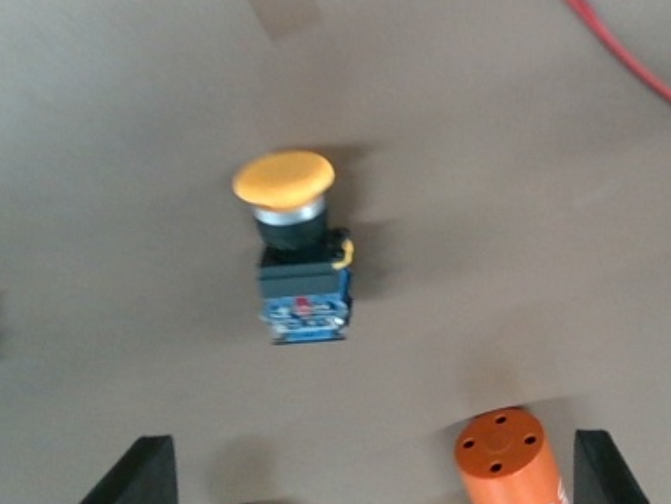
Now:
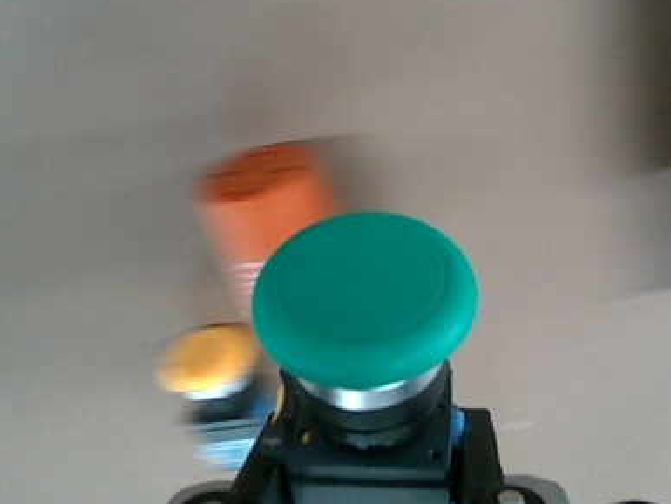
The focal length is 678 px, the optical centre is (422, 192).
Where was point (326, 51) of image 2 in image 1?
[548, 336]
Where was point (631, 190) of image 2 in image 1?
out of view
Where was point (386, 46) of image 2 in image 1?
[598, 329]
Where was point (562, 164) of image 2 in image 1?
out of view
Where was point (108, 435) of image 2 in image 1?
out of view
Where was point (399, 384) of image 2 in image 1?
out of view
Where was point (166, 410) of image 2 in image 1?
out of view
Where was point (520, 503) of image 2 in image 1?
on the gripper
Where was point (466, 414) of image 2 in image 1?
on the gripper
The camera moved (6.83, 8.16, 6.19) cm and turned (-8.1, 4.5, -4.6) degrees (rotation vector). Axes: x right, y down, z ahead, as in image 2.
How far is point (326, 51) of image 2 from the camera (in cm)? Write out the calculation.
In image 1: (548, 336)
Lens distortion: small
With the camera's turn undone = (548, 336) rotated by (8.1, -4.5, 4.6) degrees = (484, 244)
Parallax in y = 244 - 51 = 193 px
Pixels from centre = 244 - 192 = 52 px
Depth = (focal length * move down - pixels from centre * move ahead) / parallax = (678 * 8.16 - 52 * 6.19) / 193 = (5532.48 - 321.88) / 193 = 5210.6 / 193 = 27.0 cm
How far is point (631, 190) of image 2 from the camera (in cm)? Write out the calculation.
In image 1: out of view, so can't triangulate
Depth ~ 30.6 cm
